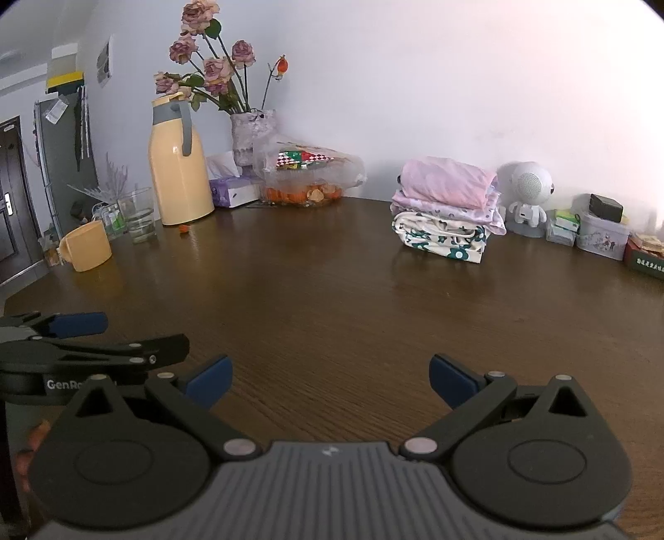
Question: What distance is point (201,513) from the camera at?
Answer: roughly 1.4 in

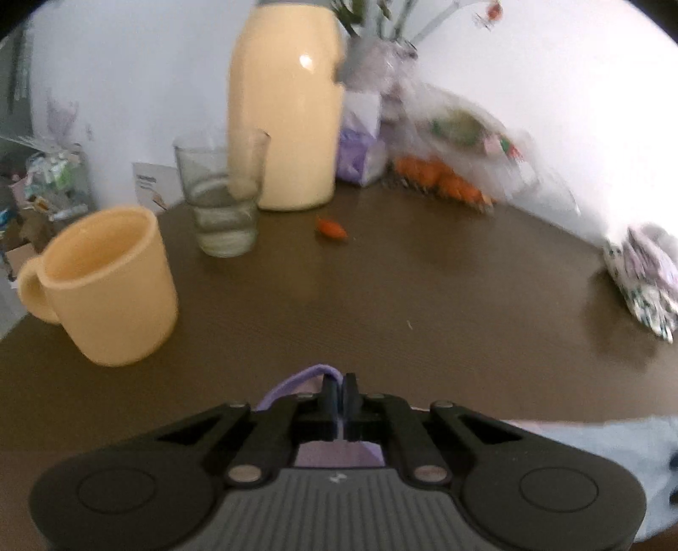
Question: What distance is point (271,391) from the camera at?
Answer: roughly 7.4 in

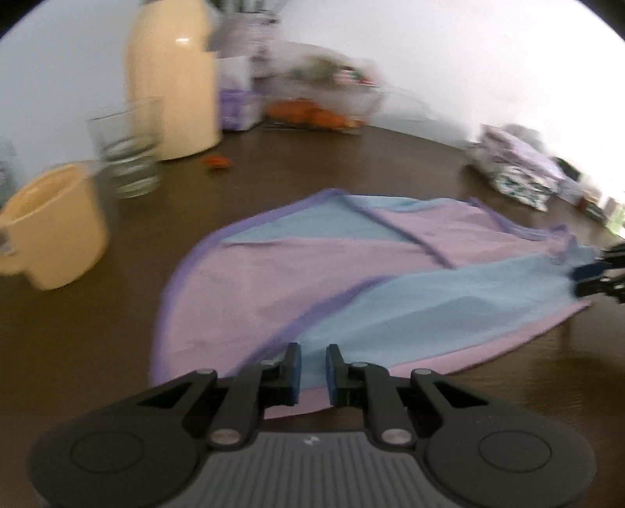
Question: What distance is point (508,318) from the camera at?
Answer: roughly 8.3 in

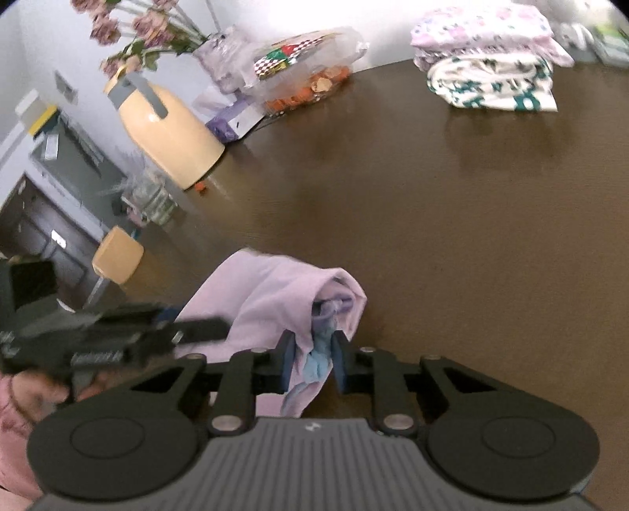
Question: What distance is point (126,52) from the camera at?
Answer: roughly 19.0 in

